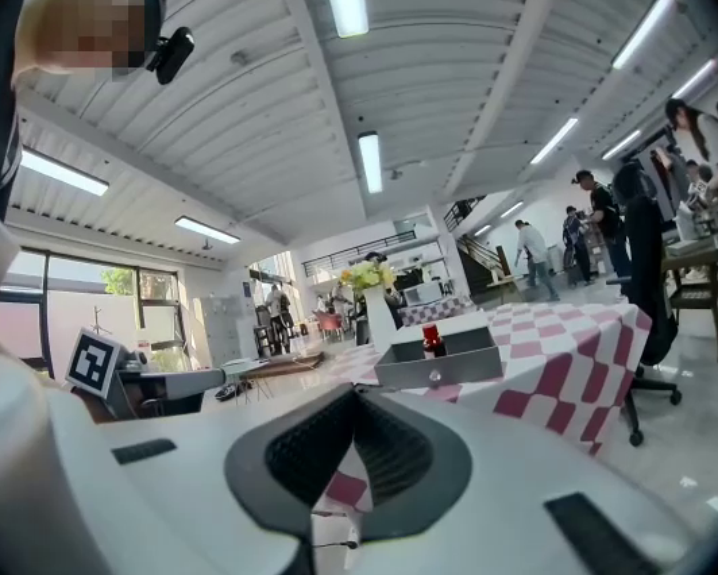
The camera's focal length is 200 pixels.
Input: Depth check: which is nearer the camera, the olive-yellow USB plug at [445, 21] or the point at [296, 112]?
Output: No olive-yellow USB plug in view, so I can't say.
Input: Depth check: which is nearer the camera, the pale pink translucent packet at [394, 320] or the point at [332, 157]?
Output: The camera can't see the pale pink translucent packet from here.
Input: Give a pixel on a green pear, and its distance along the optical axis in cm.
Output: I don't see a green pear.
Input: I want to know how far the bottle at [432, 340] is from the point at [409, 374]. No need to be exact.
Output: The actual distance between the bottle at [432, 340] and the point at [409, 374] is close to 8 cm.
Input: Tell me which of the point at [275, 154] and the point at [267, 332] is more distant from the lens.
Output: Ranking the point at [275, 154] and the point at [267, 332] by depth, the farther comes out as the point at [267, 332].
